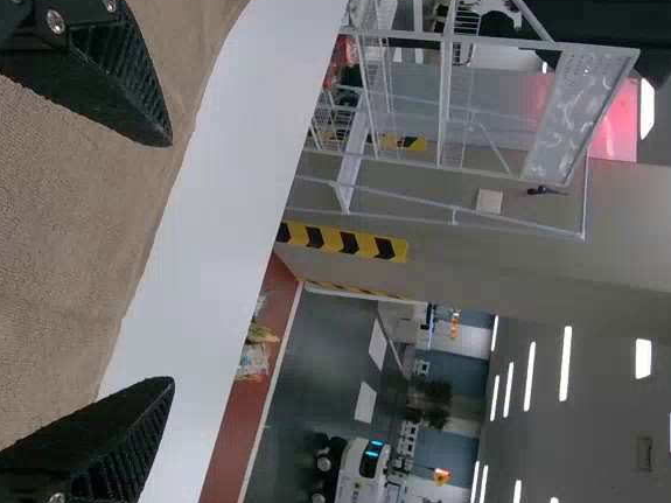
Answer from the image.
point x=549, y=445 distance to camera (feet):
20
camera range to point x=324, y=110 (feet):
8
distance to point x=656, y=245 minus distance to point x=195, y=75 (feet):
5
nearer the camera, point x=240, y=229 or point x=596, y=228:
point x=240, y=229
dist point x=240, y=229 to point x=596, y=228 (feet):
7
point x=455, y=281 depth (feet):
8
